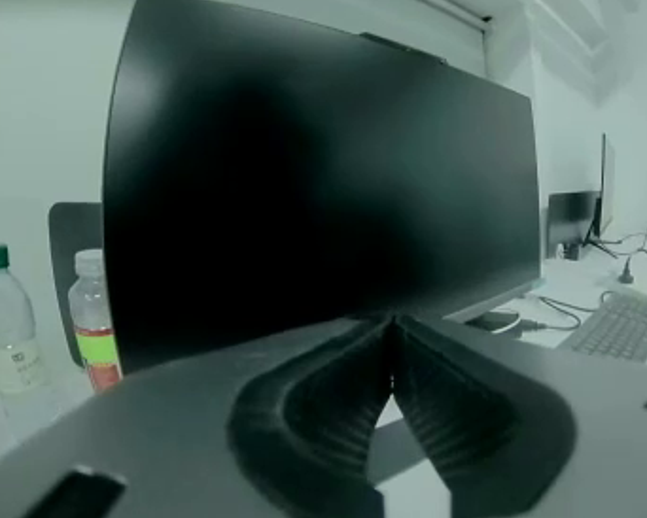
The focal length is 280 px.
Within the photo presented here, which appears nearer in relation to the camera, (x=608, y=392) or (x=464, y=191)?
(x=608, y=392)

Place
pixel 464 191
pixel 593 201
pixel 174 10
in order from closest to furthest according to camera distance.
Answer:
pixel 174 10
pixel 464 191
pixel 593 201

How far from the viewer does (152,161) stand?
0.615 feet

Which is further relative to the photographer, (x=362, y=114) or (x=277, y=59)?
(x=362, y=114)

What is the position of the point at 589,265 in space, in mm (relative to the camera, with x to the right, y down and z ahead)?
(887, 79, 731)

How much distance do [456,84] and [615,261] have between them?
1.006 m

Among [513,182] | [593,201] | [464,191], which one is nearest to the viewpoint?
[464,191]

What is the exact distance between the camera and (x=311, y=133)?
0.222 m

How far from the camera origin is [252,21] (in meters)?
0.185

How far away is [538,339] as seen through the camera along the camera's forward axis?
0.428 m

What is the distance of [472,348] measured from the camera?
0.242ft

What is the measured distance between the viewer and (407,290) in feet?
0.933

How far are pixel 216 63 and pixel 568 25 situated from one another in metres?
1.839

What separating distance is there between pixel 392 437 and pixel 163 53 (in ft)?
1.341

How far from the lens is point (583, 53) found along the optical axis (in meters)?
0.907

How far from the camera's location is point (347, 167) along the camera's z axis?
0.239 m

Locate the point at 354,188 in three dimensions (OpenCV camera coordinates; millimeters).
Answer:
(26, -61, 244)

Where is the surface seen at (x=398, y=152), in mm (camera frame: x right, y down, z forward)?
(70, -102, 254)

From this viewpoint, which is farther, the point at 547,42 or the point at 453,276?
the point at 547,42

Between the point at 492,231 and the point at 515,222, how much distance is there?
5.6 centimetres

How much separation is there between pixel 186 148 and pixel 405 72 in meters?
0.220

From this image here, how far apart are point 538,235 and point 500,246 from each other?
11.0 centimetres

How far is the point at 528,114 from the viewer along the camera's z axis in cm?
33.0
